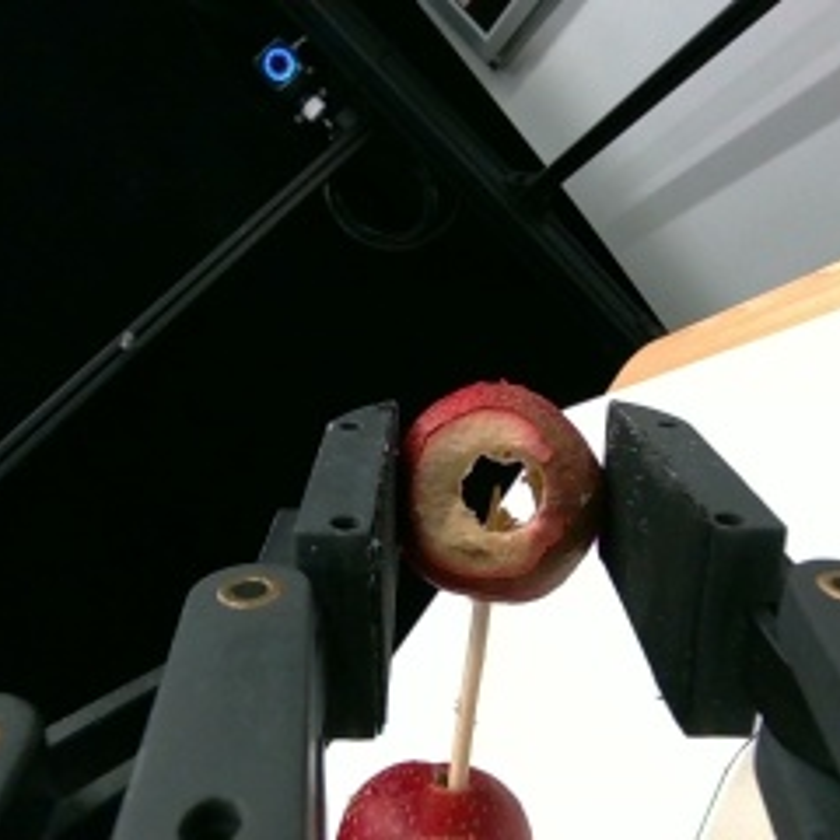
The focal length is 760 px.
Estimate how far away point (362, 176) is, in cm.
148.5
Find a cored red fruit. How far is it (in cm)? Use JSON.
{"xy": [404, 803], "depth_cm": 10.7}
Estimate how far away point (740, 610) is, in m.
0.07
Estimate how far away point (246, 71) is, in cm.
139.9
